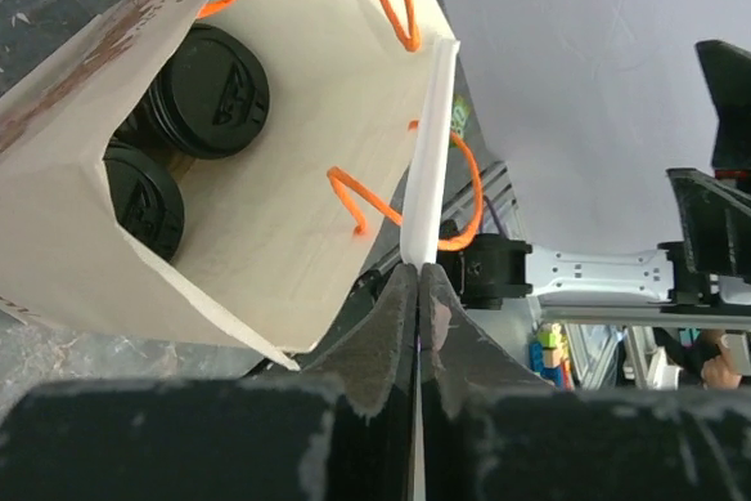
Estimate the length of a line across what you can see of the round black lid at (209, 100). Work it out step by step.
True span ≈ 8.3 cm
Endpoints: (177, 146), (247, 50)
Span in the image = √((247 - 177)² + (146 - 50)²) = 119 px
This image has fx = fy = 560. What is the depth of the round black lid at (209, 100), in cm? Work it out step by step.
Depth = focal length × true span / span in the image = 560 × 8.3 / 119 = 39.1 cm
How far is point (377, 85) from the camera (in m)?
0.35
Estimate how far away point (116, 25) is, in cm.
33.0
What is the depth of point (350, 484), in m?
0.04
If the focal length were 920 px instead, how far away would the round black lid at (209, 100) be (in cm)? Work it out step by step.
Depth = focal length × true span / span in the image = 920 × 8.3 / 119 = 64.2 cm
